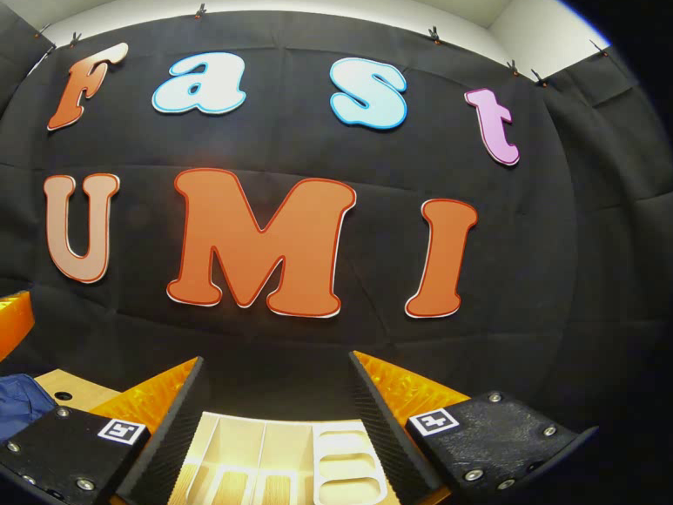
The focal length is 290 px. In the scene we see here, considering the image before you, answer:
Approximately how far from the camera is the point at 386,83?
1.708 ft

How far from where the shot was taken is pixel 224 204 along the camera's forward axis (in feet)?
1.57

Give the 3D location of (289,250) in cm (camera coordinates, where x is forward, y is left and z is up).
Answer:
(51.2, 8.7, 0.4)

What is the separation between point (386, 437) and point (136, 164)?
2.070 feet

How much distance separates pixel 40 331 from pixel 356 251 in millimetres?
930

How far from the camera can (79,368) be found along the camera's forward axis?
1.542 ft

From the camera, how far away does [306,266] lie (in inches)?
20.59

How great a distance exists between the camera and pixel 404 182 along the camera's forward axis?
0.54 metres

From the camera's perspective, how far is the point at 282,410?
600 millimetres

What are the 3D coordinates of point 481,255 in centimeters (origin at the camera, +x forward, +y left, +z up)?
(59.4, -34.4, -1.2)

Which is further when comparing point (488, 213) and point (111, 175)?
point (488, 213)

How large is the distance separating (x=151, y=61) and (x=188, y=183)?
0.42 metres

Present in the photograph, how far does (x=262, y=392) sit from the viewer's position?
578 mm

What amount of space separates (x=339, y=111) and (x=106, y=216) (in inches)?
22.11

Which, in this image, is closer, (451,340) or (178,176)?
(178,176)

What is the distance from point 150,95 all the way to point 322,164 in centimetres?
44.4

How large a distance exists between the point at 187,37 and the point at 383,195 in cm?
67.8

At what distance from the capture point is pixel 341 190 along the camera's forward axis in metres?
0.51

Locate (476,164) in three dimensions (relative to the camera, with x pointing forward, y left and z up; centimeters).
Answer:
(57.0, -34.4, 22.2)

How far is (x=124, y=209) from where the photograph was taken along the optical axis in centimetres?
44.9

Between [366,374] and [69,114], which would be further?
[69,114]
